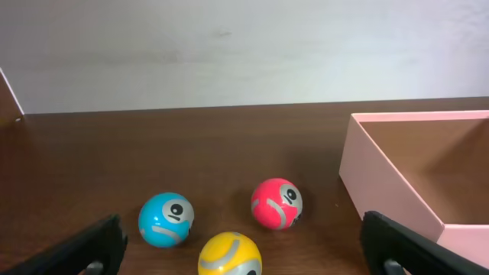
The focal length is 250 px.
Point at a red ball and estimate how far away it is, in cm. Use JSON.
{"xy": [276, 198], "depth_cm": 27.0}
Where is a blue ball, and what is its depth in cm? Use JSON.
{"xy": [166, 211], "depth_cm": 25.3}
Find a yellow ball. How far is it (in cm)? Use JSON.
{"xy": [230, 257], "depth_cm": 20.8}
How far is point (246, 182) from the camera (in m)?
0.377
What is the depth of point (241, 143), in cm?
47.4
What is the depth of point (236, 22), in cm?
52.9
